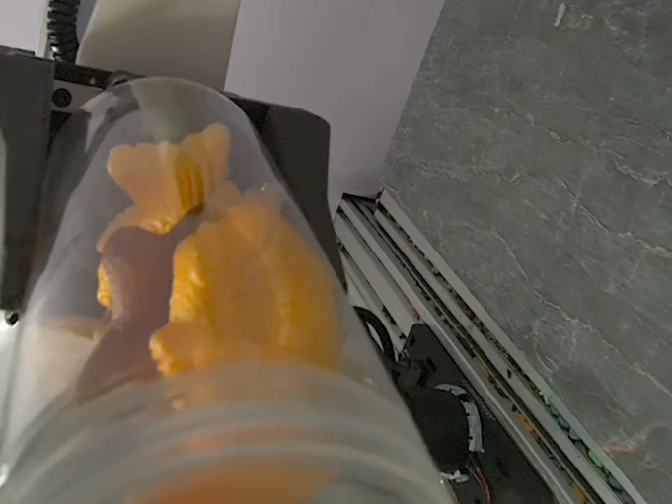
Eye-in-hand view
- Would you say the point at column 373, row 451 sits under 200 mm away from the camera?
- Yes
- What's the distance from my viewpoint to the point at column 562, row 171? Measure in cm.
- About 54 cm
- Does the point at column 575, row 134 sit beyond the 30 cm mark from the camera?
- Yes
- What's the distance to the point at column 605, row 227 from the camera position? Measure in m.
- About 0.51 m
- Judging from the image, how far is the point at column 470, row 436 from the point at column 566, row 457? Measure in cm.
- About 8 cm
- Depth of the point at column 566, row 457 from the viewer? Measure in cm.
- About 53 cm
